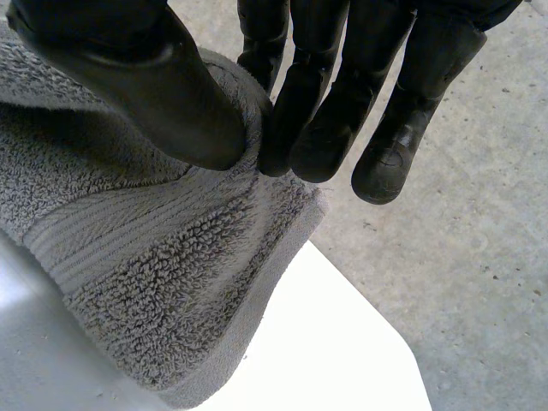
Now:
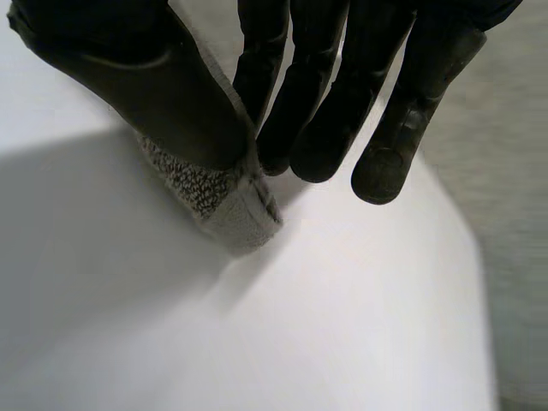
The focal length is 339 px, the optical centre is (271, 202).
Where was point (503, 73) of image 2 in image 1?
[422, 143]
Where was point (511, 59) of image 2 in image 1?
[425, 132]
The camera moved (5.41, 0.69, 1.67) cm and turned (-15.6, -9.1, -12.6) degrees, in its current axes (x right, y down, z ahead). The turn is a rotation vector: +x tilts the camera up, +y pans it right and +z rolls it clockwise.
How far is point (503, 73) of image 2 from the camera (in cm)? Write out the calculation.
In image 1: (422, 143)
Lens distortion: small
Corrected for the turn = (422, 143) rotated by (15.6, 9.1, 12.6) degrees = (530, 79)
Shift in x = 530 − 503 = 27 px
Pixels from centre = 530 − 271 = 259 px
Depth = (focal length × move right − pixels from centre × move ahead) / shift = (339 × 5.41 − 259 × 1.67) / 27 = (1833.99 − 432.53) / 27 = 1401.46 / 27 = 51.9 cm
